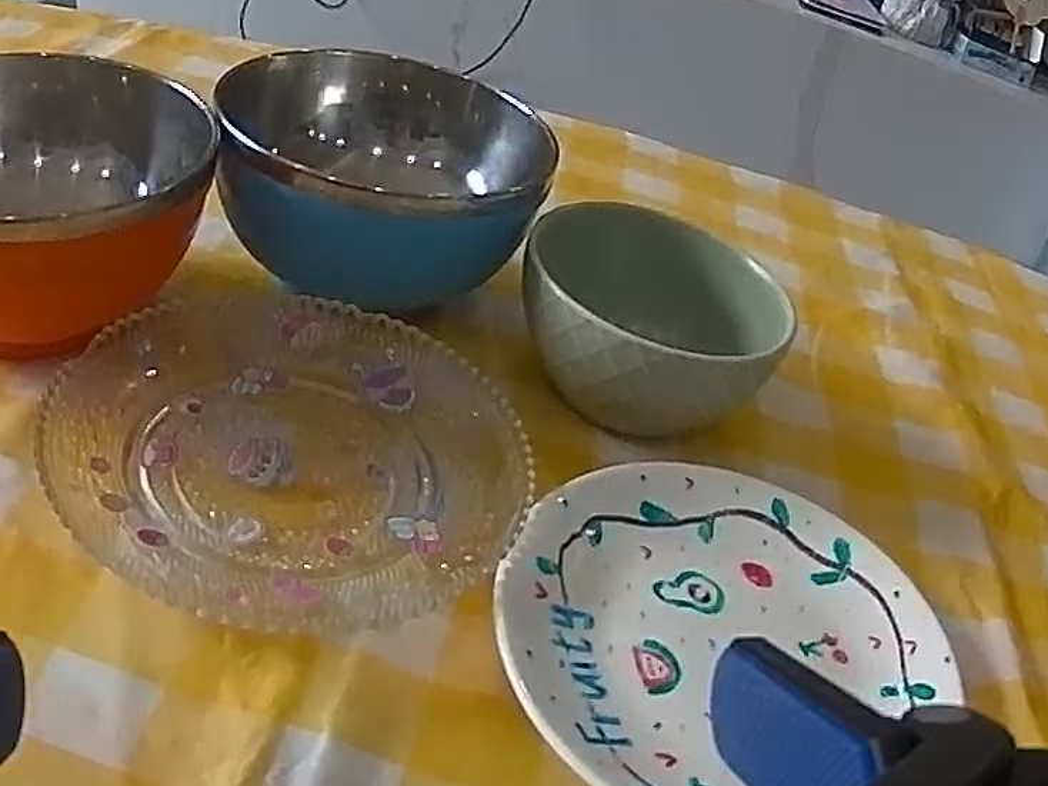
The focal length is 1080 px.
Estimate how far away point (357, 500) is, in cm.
30.9
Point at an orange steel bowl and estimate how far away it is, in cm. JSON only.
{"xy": [90, 163], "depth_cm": 35.8}
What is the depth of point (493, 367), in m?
0.38
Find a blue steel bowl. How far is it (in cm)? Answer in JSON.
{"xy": [329, 196], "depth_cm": 33.1}
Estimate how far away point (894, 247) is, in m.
0.54
